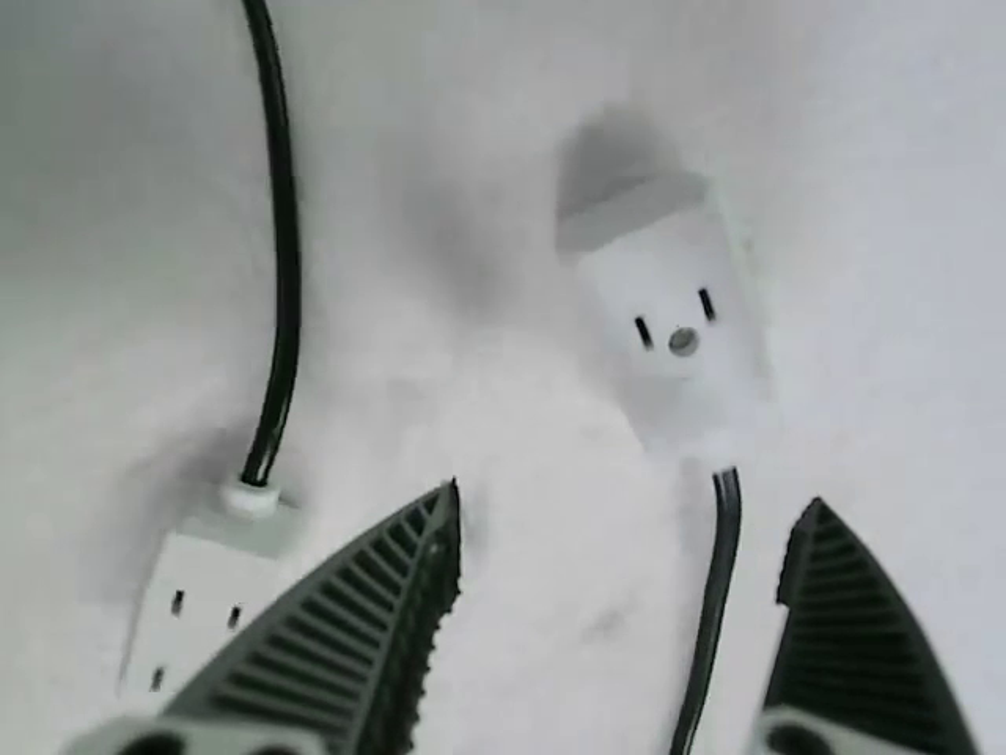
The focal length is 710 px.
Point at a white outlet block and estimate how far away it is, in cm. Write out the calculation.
Position in the image: (671, 384)
Edges: (624, 191), (723, 429)
Span in pixels = sqrt((723 - 624)**2 + (429 - 191)**2) = 258 px
Real span ~ 5.7 cm
Depth = focal length * real span / span in pixels = 710 * 5.7 / 258 = 15.7 cm
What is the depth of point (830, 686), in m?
0.083
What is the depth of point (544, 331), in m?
0.155
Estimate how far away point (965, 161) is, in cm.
14.6
